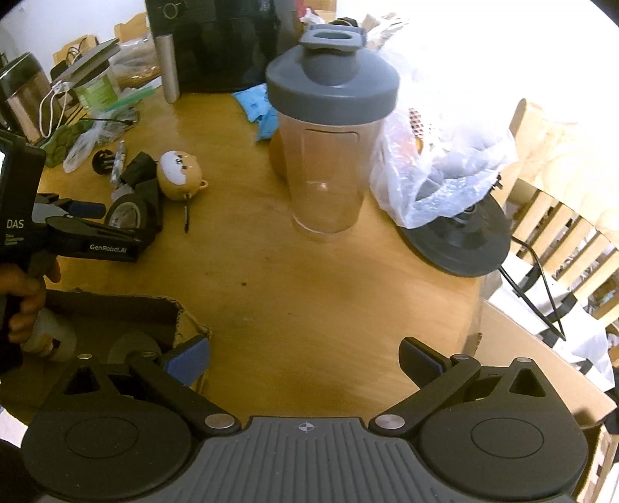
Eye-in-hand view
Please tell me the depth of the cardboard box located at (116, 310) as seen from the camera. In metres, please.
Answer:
0.218
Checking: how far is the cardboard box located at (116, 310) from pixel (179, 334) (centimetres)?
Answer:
9.3
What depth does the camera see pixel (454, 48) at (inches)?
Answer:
10.0
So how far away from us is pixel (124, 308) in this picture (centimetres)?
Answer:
21.2
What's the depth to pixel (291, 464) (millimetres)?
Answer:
43
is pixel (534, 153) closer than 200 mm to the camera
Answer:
No.
